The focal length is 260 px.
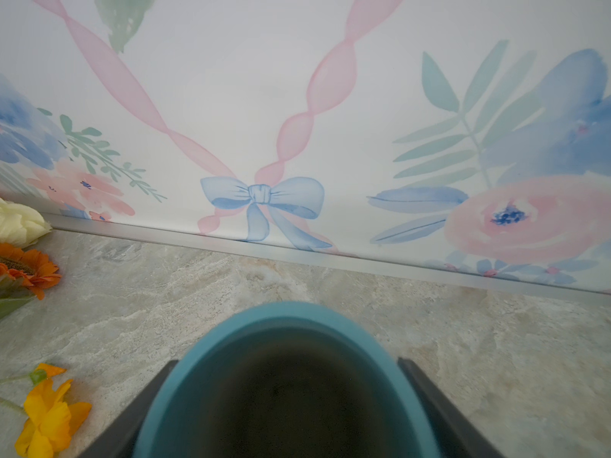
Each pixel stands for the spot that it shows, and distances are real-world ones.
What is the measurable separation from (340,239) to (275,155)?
0.139m

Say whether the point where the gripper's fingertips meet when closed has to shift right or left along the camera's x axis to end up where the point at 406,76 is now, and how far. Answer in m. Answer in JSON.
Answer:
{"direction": "right", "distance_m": 0.076}

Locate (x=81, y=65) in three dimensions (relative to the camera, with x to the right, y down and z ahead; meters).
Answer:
(-0.187, -0.127, 0.202)

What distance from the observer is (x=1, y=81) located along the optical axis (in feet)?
0.725

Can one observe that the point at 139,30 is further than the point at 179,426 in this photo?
Yes

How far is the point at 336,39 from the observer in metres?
0.169

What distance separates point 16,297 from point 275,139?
1.063ft

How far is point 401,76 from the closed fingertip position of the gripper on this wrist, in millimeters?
187

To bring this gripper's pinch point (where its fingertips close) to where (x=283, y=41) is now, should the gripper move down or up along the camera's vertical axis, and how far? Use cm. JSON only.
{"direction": "up", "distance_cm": 17.0}

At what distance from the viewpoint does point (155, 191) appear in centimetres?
31.1

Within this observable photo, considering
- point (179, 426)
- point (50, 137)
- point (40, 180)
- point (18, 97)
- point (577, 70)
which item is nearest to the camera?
point (179, 426)

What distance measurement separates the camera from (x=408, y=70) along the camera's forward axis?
0.585ft

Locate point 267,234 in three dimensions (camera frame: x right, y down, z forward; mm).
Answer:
(-54, 8, 350)

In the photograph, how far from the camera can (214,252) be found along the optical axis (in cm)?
33.7

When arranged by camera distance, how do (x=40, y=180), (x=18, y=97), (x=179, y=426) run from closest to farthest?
(x=179, y=426) < (x=18, y=97) < (x=40, y=180)

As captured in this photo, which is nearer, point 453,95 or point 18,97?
point 453,95

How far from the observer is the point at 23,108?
0.793ft

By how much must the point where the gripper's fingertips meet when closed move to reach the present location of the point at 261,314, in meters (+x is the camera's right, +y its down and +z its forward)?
(-0.006, -0.027, -0.021)

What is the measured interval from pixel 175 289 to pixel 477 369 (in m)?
0.338

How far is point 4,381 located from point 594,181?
57.9 centimetres

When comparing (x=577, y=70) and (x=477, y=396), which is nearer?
(x=577, y=70)

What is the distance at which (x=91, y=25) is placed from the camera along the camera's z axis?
179mm

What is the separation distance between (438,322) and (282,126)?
25.4 centimetres

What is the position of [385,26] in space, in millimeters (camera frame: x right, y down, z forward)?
(49, -117, 161)

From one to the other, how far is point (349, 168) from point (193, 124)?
15.1 centimetres

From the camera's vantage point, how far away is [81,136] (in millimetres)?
261

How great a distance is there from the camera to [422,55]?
0.171 meters
